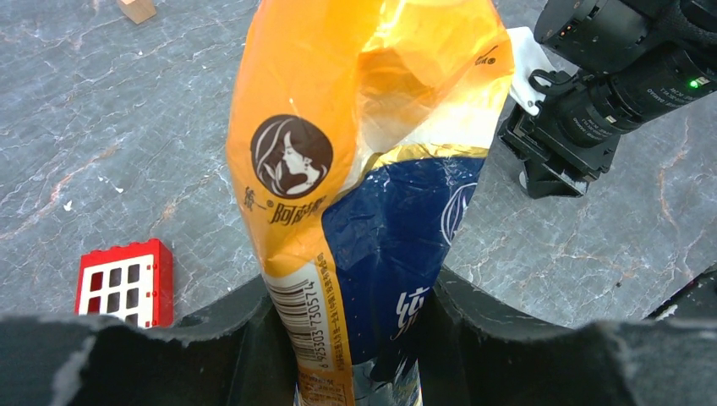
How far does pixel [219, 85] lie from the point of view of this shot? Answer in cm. approximately 43.4 centimetres
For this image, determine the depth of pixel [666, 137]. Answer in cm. approximately 47.6 centimetres
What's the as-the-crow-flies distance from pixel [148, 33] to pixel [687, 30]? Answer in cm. approximately 53.2 centimetres
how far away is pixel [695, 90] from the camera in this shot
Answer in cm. approximately 23.0 centimetres
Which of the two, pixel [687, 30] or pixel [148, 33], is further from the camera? pixel [148, 33]
